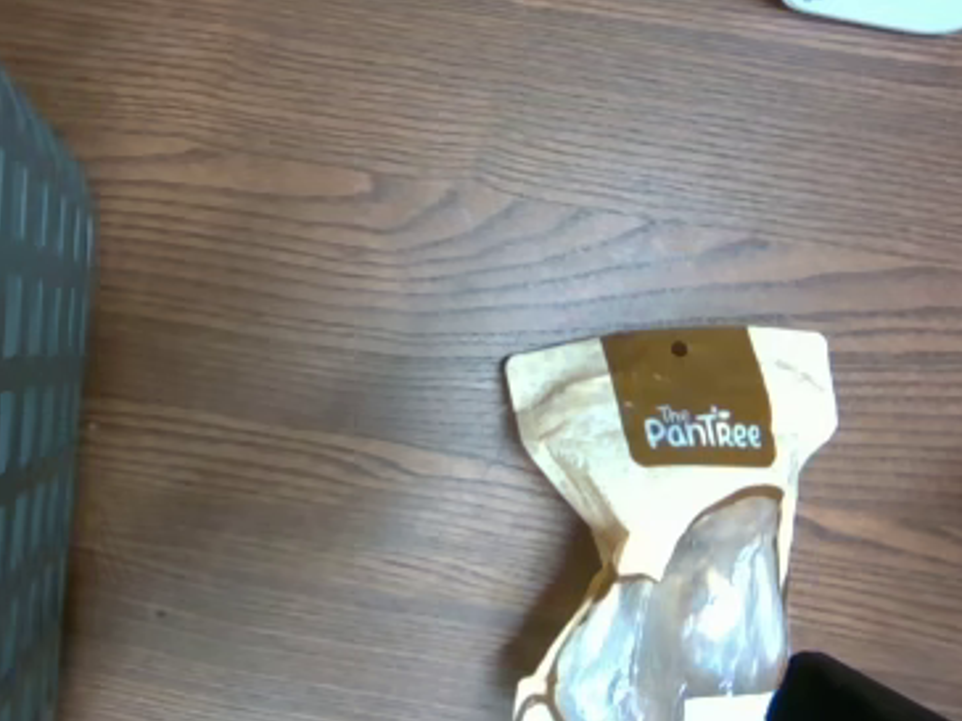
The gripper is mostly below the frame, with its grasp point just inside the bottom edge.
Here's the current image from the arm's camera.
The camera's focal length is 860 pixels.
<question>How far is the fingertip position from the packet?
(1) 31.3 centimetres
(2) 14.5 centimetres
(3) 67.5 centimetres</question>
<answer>1</answer>
